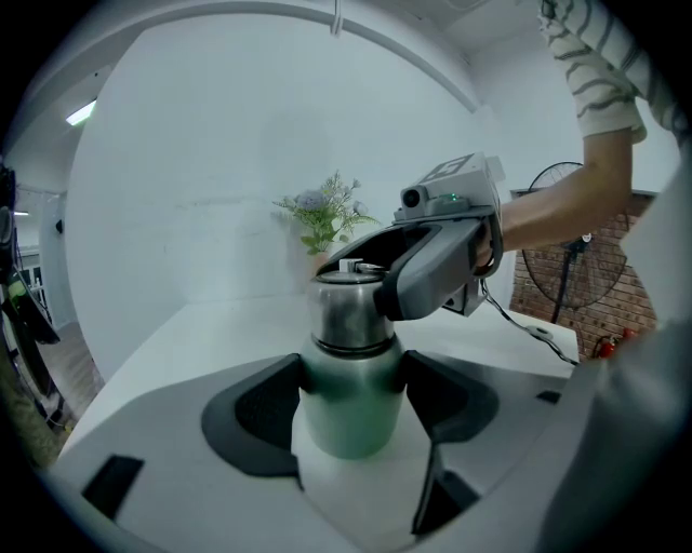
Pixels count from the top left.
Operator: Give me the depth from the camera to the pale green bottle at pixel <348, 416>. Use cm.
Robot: 8.9 centimeters
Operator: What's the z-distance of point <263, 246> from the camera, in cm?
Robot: 43.6 centimeters
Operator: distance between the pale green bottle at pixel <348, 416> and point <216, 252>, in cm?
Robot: 49.6 centimeters
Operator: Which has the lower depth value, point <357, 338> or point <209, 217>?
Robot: Point <357, 338>
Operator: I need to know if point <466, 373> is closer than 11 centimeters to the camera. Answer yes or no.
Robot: Yes
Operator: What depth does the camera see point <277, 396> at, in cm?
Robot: 7.3 centimeters
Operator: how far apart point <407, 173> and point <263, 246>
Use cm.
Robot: 62.6 centimeters
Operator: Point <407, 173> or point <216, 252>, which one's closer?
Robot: Point <216, 252>
